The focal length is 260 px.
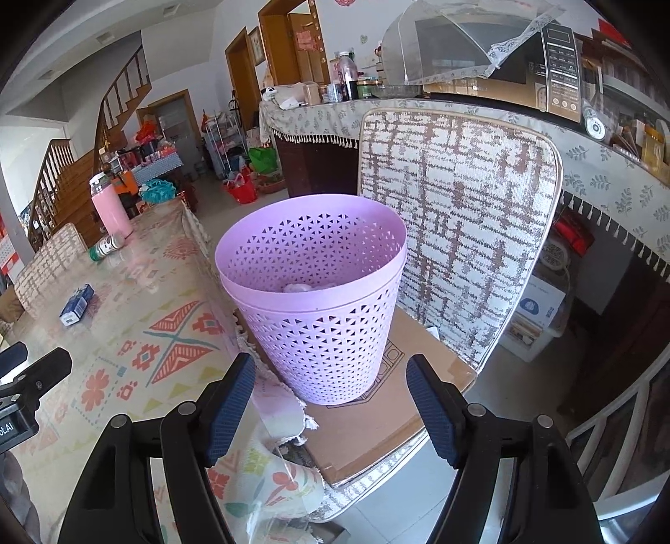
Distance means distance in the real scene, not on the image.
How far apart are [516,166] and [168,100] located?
210.37 inches

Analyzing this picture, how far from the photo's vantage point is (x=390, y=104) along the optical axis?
666 millimetres

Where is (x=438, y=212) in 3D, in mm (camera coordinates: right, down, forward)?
(191, -135, 414)

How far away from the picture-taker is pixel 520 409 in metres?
0.697

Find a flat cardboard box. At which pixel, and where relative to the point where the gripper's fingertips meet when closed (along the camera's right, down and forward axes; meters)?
(377, 419), offset (0.071, 0.163, 0.223)

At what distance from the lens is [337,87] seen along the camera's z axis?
2.823 ft

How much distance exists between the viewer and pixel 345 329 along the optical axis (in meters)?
0.232

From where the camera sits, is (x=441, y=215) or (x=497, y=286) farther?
(x=441, y=215)

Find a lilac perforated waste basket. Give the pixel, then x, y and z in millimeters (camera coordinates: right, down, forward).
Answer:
(314, 310), at (-12, 17, 204)

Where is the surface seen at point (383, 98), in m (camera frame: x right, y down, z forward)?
(0.188, -0.673, 0.717)

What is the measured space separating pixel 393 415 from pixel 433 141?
1.483 feet

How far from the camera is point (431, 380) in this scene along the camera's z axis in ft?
0.290

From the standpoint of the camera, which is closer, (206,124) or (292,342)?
(292,342)

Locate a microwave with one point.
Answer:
[545, 71]

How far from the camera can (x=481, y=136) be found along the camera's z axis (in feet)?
0.966

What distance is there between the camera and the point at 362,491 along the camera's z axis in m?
0.322

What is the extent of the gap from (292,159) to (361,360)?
1431 millimetres

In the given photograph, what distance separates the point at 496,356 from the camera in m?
0.883

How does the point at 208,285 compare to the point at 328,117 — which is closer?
the point at 208,285

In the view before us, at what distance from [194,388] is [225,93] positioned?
5.037 metres
